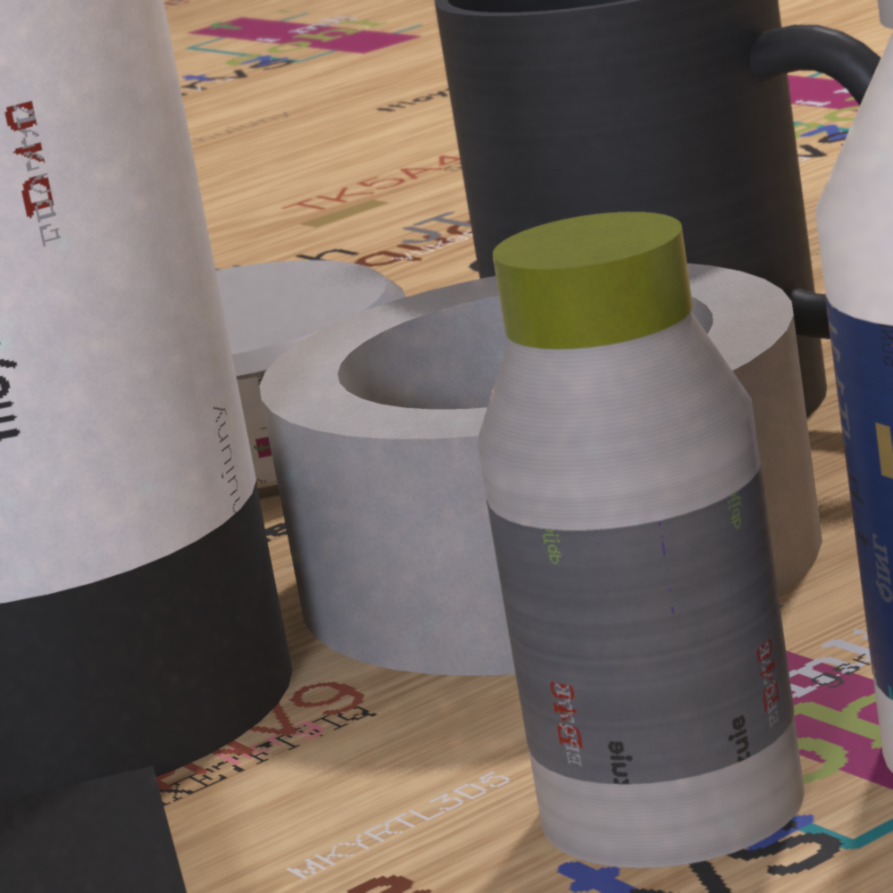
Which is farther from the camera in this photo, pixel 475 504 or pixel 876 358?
pixel 475 504

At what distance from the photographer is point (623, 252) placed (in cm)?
45.5

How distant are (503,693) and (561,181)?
136 mm

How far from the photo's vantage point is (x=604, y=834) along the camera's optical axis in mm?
478

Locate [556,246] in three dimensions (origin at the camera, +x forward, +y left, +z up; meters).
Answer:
(0.464, -0.017, 0.031)

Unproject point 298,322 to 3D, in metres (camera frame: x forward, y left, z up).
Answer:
(0.682, 0.034, 0.028)

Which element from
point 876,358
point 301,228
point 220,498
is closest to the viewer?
point 876,358

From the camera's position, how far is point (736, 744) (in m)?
0.47

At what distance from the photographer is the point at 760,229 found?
25.57 inches

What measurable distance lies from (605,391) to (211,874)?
0.11 m

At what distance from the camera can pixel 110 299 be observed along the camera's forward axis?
51.7 centimetres

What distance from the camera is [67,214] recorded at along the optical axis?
51.0 centimetres

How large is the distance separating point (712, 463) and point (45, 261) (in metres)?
0.13

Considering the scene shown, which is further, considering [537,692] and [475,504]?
[475,504]

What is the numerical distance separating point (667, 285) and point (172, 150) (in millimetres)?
114

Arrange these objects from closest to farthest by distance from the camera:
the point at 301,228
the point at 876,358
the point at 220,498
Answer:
the point at 876,358, the point at 220,498, the point at 301,228

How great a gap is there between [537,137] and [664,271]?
0.613ft

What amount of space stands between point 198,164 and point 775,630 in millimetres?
571

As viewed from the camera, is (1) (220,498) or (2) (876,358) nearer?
(2) (876,358)

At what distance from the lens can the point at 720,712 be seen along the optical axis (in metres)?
0.47

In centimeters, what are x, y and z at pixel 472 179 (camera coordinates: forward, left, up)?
(66.0, -0.6, 6.0)

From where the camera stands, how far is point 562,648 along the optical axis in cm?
46.8

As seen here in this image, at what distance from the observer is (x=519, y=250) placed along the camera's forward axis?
0.47m
